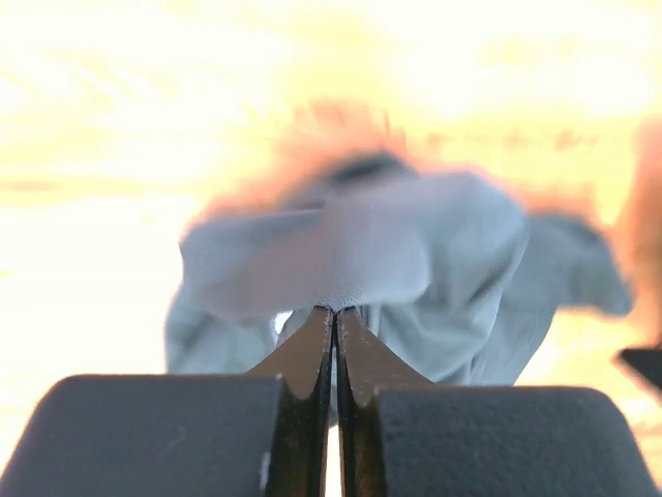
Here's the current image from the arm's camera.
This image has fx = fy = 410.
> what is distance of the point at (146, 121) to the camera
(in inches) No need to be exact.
12 inches
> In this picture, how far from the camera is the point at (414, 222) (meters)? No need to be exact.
0.31 meters
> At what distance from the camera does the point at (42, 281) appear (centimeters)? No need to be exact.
29 centimeters
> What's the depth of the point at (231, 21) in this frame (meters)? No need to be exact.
0.31 meters
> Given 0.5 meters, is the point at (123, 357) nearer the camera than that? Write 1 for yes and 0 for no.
1
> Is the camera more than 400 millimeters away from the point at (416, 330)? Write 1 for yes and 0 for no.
0
